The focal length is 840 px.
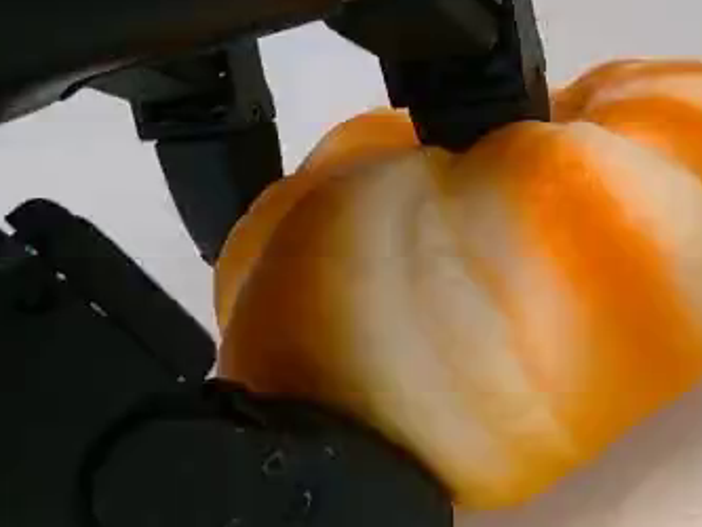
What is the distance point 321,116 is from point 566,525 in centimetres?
18.5

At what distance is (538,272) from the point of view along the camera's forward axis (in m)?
0.114

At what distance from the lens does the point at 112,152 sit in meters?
0.337

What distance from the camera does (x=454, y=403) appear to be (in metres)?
0.113

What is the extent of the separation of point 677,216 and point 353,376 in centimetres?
5.2

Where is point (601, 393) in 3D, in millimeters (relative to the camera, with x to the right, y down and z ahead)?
(35, 18, 117)

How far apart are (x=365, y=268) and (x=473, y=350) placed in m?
0.018

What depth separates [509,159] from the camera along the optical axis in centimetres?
12.1

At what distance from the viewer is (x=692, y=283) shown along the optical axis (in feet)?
0.389

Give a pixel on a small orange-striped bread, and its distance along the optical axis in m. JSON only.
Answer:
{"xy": [525, 275], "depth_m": 0.114}

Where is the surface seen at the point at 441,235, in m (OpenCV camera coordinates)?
(0.013, -0.004, 0.117)

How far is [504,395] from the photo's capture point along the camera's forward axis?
0.371 ft

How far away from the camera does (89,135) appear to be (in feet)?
1.177

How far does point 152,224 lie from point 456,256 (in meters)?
0.185

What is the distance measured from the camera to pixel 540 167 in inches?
4.66
